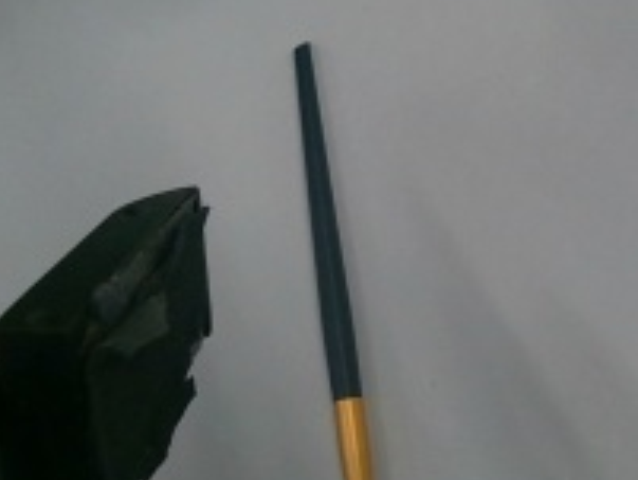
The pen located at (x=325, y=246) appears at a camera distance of 7.6 inches.
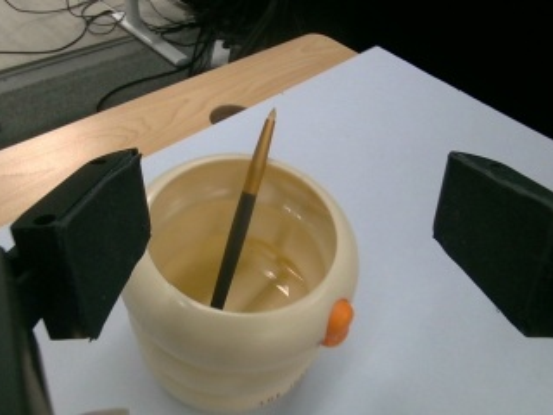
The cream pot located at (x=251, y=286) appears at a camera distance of 8.8 inches.
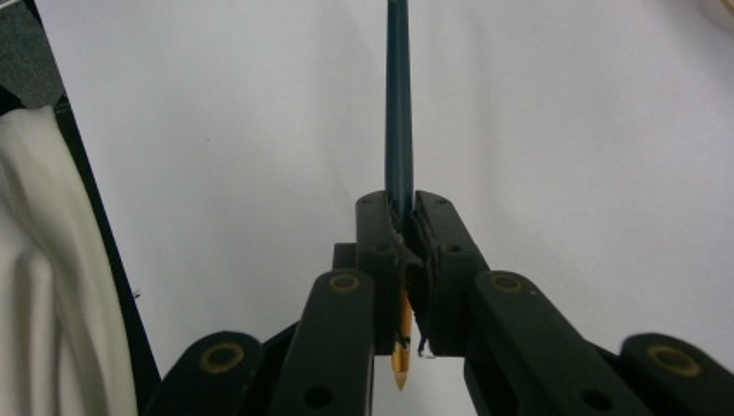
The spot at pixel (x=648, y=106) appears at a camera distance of 6.7 inches.
